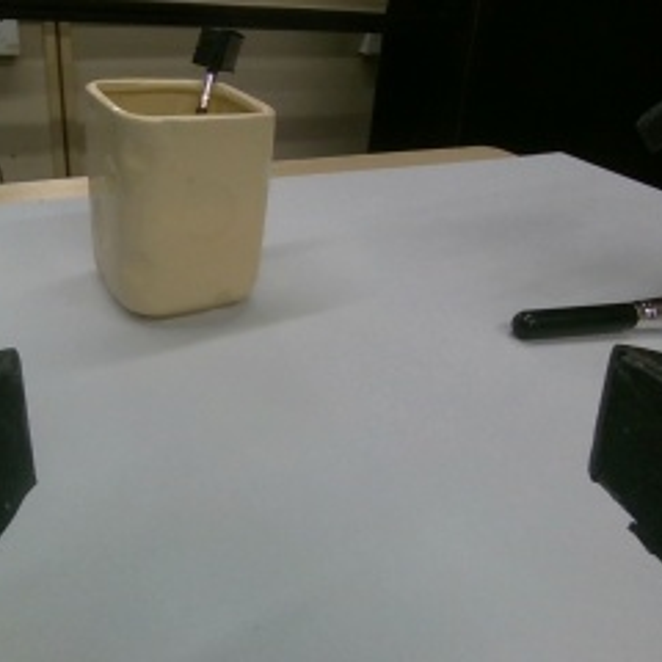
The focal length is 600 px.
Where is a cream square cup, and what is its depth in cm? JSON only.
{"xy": [175, 161], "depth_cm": 27.5}
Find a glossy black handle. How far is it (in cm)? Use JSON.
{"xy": [586, 321], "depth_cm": 34.6}
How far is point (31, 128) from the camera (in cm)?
141.0
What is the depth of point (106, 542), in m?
0.21
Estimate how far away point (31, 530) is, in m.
0.21
